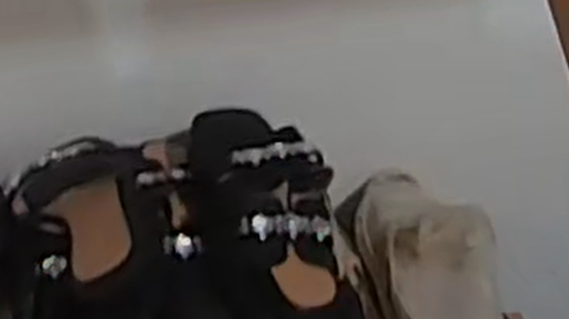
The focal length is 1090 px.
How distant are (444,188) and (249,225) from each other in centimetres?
28.3

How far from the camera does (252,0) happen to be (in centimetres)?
103.9

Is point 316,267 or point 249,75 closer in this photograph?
point 316,267

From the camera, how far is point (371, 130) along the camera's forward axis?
1064 millimetres

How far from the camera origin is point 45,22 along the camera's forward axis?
93.8cm

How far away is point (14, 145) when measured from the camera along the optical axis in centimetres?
98.3

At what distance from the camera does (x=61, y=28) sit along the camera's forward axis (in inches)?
37.10

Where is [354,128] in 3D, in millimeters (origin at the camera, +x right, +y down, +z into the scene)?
(69, -30, 1068)

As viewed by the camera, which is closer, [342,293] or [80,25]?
[342,293]

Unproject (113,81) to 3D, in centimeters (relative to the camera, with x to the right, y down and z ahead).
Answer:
(-14.8, -6.7, 96.3)

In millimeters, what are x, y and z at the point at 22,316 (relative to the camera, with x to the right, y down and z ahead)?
(-188, 113, 799)

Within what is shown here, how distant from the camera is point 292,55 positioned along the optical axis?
1056 millimetres

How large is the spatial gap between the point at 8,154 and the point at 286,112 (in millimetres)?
264

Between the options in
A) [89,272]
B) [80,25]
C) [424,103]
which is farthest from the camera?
[424,103]

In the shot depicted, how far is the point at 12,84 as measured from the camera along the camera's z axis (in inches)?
37.70

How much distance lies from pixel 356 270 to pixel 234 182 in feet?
0.490

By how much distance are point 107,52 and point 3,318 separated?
0.260 meters

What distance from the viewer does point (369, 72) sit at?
1.045 meters

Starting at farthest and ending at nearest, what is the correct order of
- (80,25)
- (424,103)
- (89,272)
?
(424,103) > (80,25) > (89,272)

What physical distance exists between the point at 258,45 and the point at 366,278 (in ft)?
0.839

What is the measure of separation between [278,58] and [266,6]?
0.168 ft

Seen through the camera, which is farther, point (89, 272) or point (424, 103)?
point (424, 103)

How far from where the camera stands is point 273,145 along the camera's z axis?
2.978 feet
